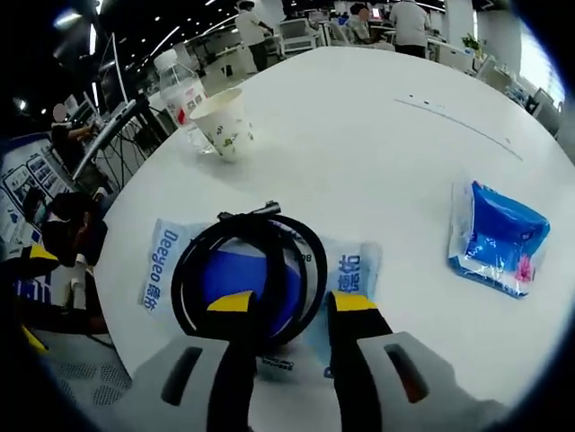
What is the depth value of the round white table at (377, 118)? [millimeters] 222 mm.
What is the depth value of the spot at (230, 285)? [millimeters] 134 mm.
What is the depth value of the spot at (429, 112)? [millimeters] 215 mm.
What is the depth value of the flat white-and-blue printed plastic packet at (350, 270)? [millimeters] 121 mm.
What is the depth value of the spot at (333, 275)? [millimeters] 124 mm.
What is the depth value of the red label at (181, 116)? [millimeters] 198 mm.
